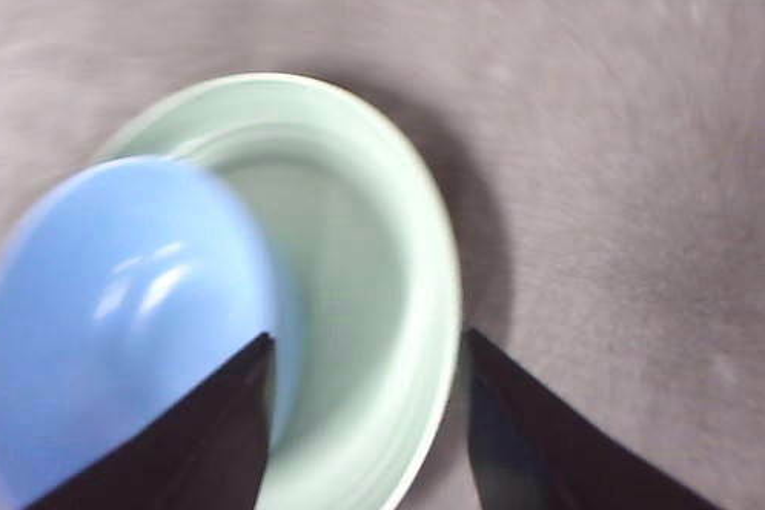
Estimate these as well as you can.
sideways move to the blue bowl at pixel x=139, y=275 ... Left 3.8 inches.
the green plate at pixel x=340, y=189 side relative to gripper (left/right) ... Left.
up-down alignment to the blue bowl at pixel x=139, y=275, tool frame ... Down 2.8 inches.
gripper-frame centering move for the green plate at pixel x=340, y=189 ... Left 0.4 inches, down 1.1 inches.
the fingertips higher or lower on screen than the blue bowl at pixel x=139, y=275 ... Lower.
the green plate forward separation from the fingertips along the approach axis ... 6.1 inches.
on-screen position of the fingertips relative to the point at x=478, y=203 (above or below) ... Below.
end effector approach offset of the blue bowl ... 6.3 inches.
